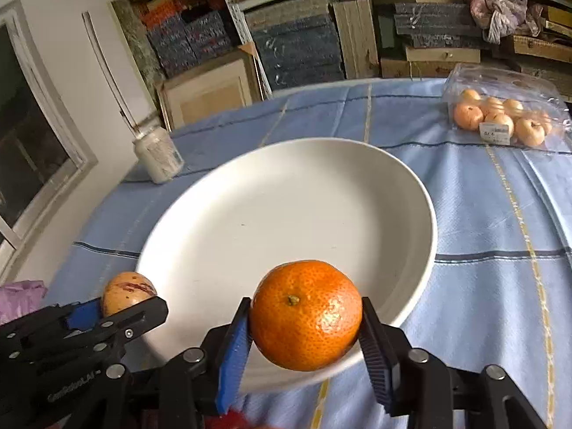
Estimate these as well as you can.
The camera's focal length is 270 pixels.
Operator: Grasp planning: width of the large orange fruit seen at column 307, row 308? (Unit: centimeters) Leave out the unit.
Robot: 4.4
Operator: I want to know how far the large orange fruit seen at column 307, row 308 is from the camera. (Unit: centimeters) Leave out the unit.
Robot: 9.6
